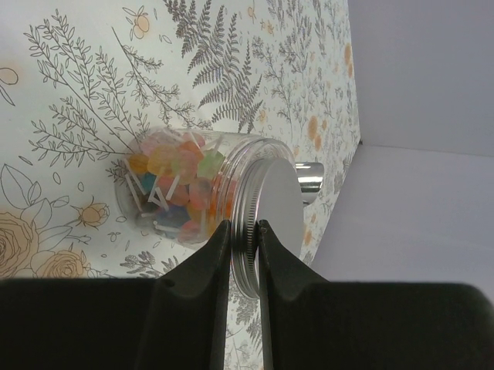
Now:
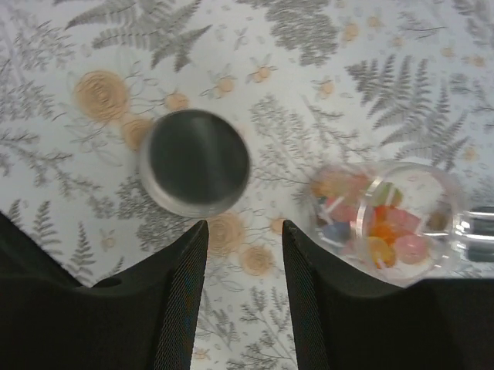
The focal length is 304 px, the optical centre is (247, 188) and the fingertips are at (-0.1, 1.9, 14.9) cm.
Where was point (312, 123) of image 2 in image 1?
[127, 71]
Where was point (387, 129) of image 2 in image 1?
[205, 87]
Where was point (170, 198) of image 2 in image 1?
out of view
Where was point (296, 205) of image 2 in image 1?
[113, 184]
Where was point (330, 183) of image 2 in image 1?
[158, 156]
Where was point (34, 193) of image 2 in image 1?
out of view
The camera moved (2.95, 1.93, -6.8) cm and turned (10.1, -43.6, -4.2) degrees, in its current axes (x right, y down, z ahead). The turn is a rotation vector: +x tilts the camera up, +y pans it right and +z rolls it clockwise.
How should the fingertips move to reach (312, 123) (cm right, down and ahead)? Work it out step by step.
Match in image 1: (127, 71)
Lens distortion: small
Corrected for the turn = (127, 71) rotated by (-10.1, 43.6, 4.2) degrees = (377, 131)
Disparity in x = 377 - 312 = 65 px
Pixels from centre = 377 - 247 = 130 px
Depth = (focal length · move right - pixels from centre · move ahead) / disparity = (304 · 2.95 - 130 · (-6.8)) / 65 = (896.8 - (-884)) / 65 = 1780.8 / 65 = 27.4 cm
Right of the camera = (x - centre x) · depth / focal length = (312 - 247) · 27.4 / 304 = 5.9 cm
Down from the camera = (y - centre y) · depth / focal length = (123 - 188) · 27.4 / 304 = -5.9 cm
From the fingertips = (right, down, depth) - fingertips = (5.9, -5.9, 27.4) - (-0.1, 1.9, 14.9) = (6.0, -7.8, 12.5) cm
If I closed now, would that point be between the fingertips? no
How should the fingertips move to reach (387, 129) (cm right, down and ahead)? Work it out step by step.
Match in image 1: (205, 87)
Lens distortion: small
Corrected for the turn = (205, 87) rotated by (-10.1, 43.6, 4.2) degrees = (470, 137)
Disparity in x = 470 - 387 = 83 px
Pixels from centre = 470 - 247 = 223 px
Depth = (focal length · move right - pixels from centre · move ahead) / disparity = (304 · 2.95 - 223 · (-6.8)) / 83 = (896.8 - (-1516.4)) / 83 = 2413.2 / 83 = 29.1 cm
Right of the camera = (x - centre x) · depth / focal length = (387 - 247) · 29.1 / 304 = 13.4 cm
Down from the camera = (y - centre y) · depth / focal length = (129 - 188) · 29.1 / 304 = -5.6 cm
From the fingertips = (right, down, depth) - fingertips = (13.4, -5.6, 29.1) - (-0.1, 1.9, 14.9) = (13.5, -7.5, 14.2) cm
If I closed now, would that point be between the fingertips? no
